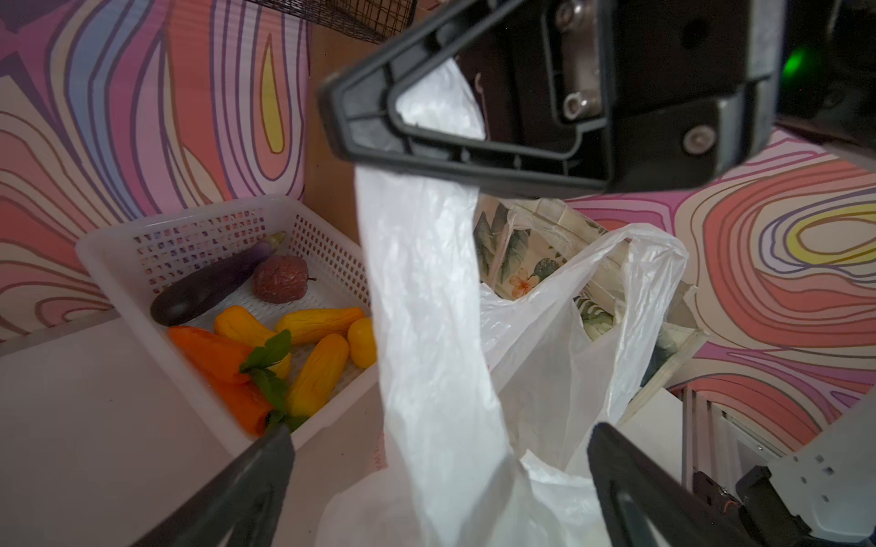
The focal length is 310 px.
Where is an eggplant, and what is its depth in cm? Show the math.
Pixel: (199, 291)
Endpoints: (212, 264), (229, 293)
Size in pixels = sqrt((229 - 212)^2 + (293 - 264)^2) = 34 px
Real size ≈ 4.5 cm
Distance = focal length * real size / size in pixels = 310 * 4.5 / 34 = 41.0 cm
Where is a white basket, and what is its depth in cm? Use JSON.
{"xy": [138, 255], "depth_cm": 38.8}
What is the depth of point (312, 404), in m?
0.34
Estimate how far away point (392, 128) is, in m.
0.07
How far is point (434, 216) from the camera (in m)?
0.09
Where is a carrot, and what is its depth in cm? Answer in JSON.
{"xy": [214, 354], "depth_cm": 33.6}
